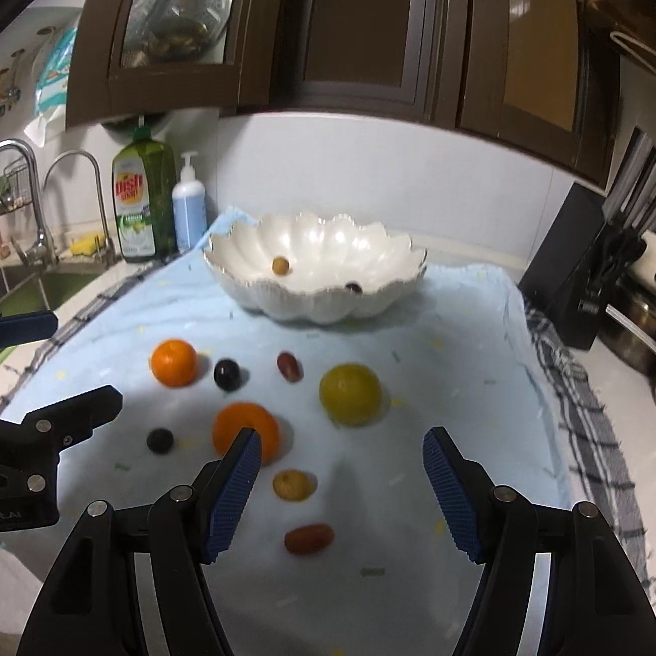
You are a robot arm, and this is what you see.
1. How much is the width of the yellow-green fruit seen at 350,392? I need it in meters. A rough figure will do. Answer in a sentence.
The real-world width of the yellow-green fruit seen at 350,392 is close to 0.05 meters.
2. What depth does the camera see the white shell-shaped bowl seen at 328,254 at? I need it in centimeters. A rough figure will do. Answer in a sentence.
From the lens, the white shell-shaped bowl seen at 328,254 is about 48 centimeters away.
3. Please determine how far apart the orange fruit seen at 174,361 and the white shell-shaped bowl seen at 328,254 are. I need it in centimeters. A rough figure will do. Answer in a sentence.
The distance of the orange fruit seen at 174,361 from the white shell-shaped bowl seen at 328,254 is about 32 centimeters.
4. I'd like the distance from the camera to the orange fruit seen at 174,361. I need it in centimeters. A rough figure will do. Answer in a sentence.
The z-distance from the camera to the orange fruit seen at 174,361 is 24 centimeters.
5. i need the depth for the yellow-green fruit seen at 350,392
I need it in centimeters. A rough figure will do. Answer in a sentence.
Looking through the camera, the yellow-green fruit seen at 350,392 is about 22 centimeters away.
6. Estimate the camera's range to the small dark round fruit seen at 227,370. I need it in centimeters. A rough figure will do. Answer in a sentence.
The small dark round fruit seen at 227,370 sits 25 centimeters from the camera.
